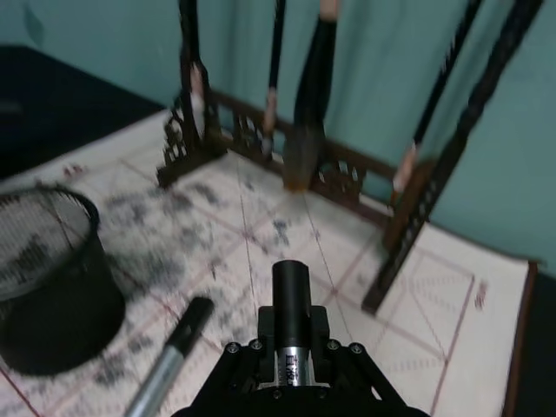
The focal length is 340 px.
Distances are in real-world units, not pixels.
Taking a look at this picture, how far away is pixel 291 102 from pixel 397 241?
0.219 metres

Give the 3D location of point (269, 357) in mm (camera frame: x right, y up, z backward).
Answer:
(-3, -62, -141)

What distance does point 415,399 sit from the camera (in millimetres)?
233

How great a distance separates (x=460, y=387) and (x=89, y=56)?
2.225 ft

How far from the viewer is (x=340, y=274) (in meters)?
0.308

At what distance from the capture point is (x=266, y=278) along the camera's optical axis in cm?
29.8

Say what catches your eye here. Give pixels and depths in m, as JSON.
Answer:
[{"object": "black marker", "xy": [290, 292], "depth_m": 0.162}]

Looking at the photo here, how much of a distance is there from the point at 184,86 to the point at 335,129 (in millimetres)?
170

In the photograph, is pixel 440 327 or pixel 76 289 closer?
pixel 76 289

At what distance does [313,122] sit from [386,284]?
0.458ft

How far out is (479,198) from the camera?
338 millimetres

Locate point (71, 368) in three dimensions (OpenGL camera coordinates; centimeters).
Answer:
(-13.7, -10.8, -22.7)

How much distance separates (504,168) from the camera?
12.34 inches

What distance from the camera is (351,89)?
0.357m

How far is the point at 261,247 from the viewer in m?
0.324

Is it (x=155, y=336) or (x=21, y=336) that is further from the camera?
(x=155, y=336)

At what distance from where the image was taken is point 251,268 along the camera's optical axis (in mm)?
305
